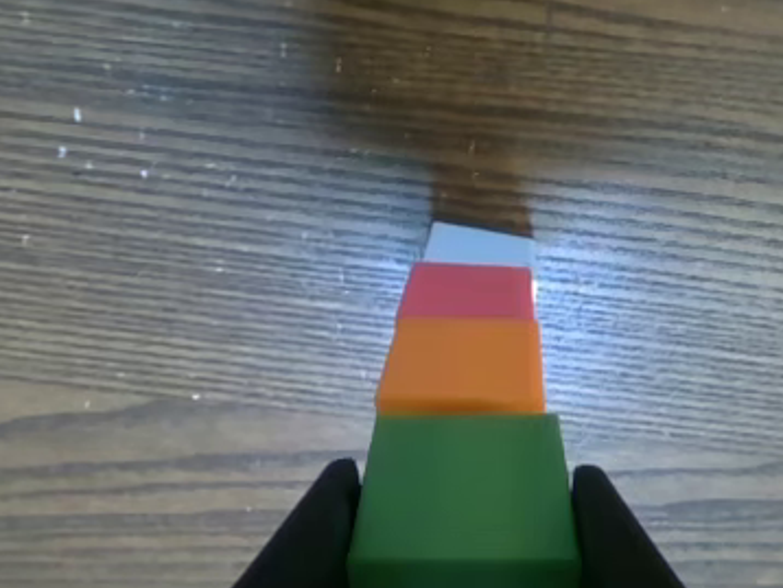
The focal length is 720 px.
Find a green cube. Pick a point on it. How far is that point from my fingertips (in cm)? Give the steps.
Where the fingertips would meet: pixel (475, 503), depth ≈ 9.9 cm
Green cube: pixel (464, 547), depth ≈ 7.7 cm
Forward = object depth - fingertip depth = 7.7 - 9.9 = -2.2 cm
Right of the fingertips ≈ -0.1 cm
Down from the fingertips ≈ -0.2 cm
Total distance = √(forward² + right² + down²) = √((-2.2)² + (-0.1)² + (-0.2)²) = 2.2 cm
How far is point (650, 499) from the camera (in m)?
0.207
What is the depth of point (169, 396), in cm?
20.1
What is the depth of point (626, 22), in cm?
15.6
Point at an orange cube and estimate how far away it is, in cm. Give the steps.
Pixel: (464, 370)
Opposite edges: (386, 366), (541, 366)
Size in the image = 541 - 386 = 155 px
True size ≈ 2.4 cm
Distance from the camera = focal length × true size / size in the image = 720 × 2.4 / 155 = 11.1 cm
